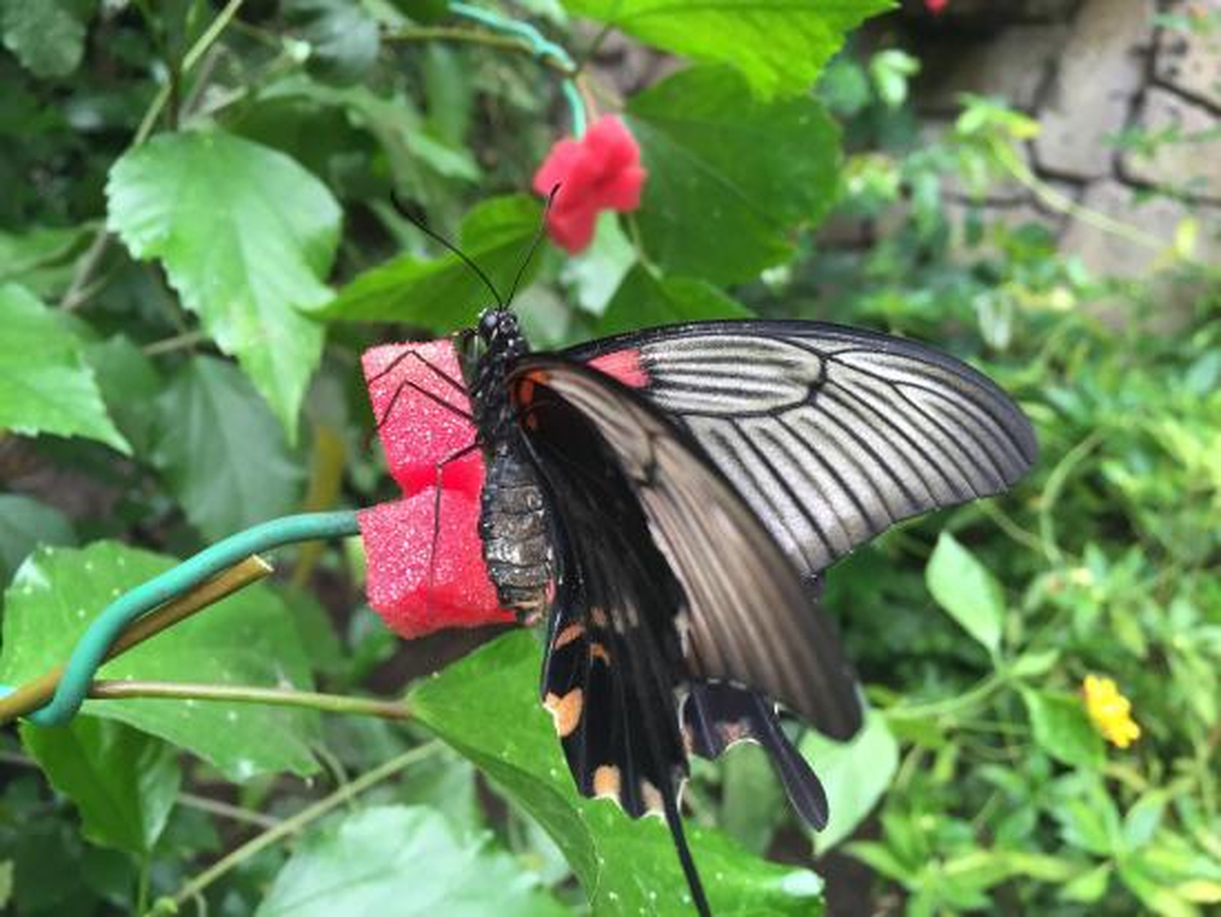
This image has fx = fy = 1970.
<question>Estimate depth: the green stem near (251, 696).</question>
<answer>Around 26.6 centimetres</answer>
<question>Does the green leaf near (591, 824) lie beyond 60 centimetres of the camera? (Y/N)</question>
<answer>N</answer>
<question>Could you estimate how much farther the spot at (613, 5) is from the camera than the pink sponge near (409, 527)?</question>
<answer>Around 12.5 centimetres</answer>
<question>Which is nearer to the camera, would you say: the spot at (251, 620) or the spot at (902, 445)?</question>
<answer>The spot at (902, 445)</answer>
<question>how far apart the green leaf near (591, 824) and the pink sponge near (409, 527)</question>
<answer>Around 7.2 centimetres</answer>
<question>Say whether the spot at (525, 687) is located less than 71 centimetres from the camera that shot this. (Y/N)</question>
<answer>Y</answer>
<question>How much is the distance from the green stem near (251, 696) to the spot at (902, 445)?</question>
<answer>Around 10.1 centimetres</answer>
